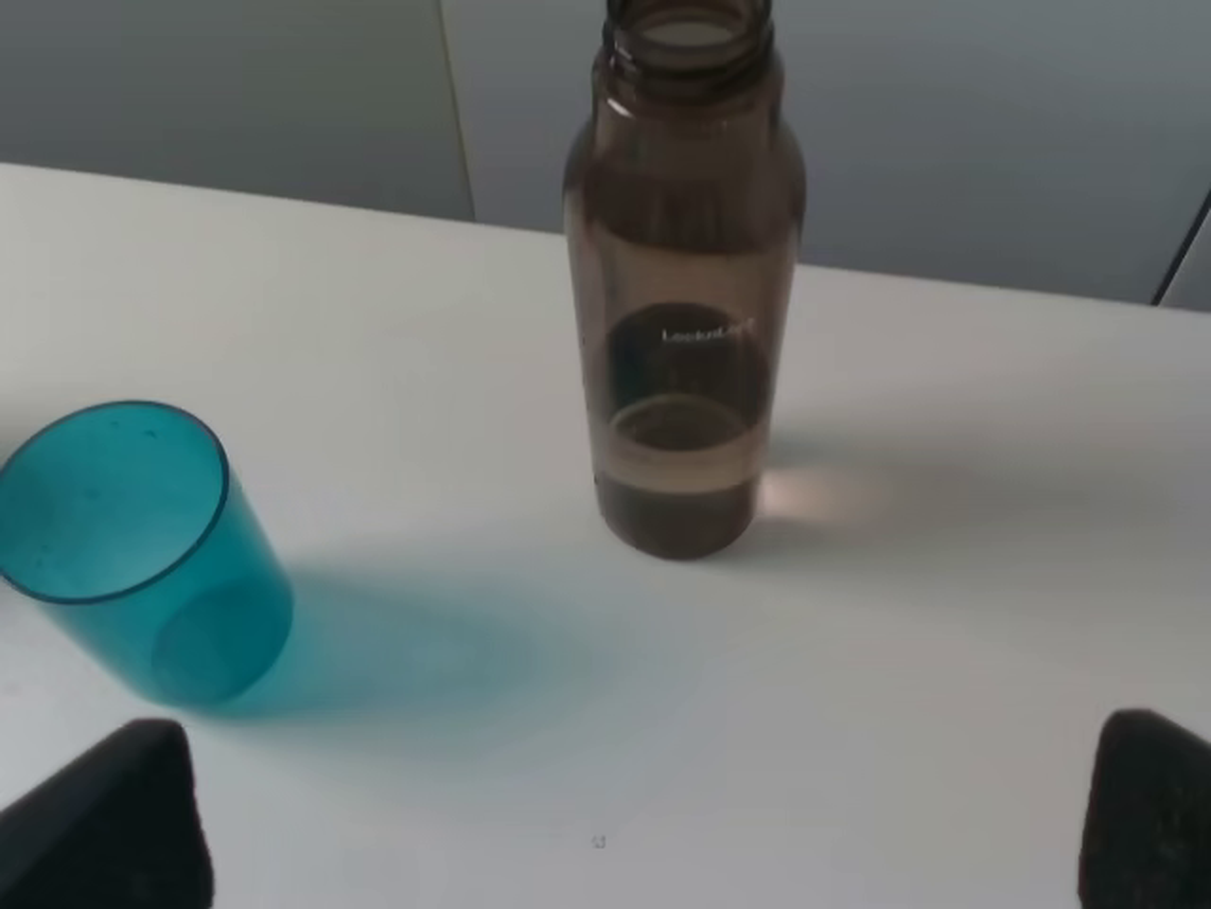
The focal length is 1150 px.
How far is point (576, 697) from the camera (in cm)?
40.7
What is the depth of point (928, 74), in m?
0.552
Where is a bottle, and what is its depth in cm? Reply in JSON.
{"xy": [684, 180], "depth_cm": 30.0}
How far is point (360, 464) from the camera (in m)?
0.466
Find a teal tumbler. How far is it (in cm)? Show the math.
Position in the image: (133, 534)
Edges: (31, 439), (279, 650)
Span in pixels = sqrt((279 - 31)**2 + (650 - 439)**2) = 326 px
Actual span ~ 11.0 cm
Depth = focal length * actual span / span in pixels = 1150 * 11.0 / 326 = 38.8 cm
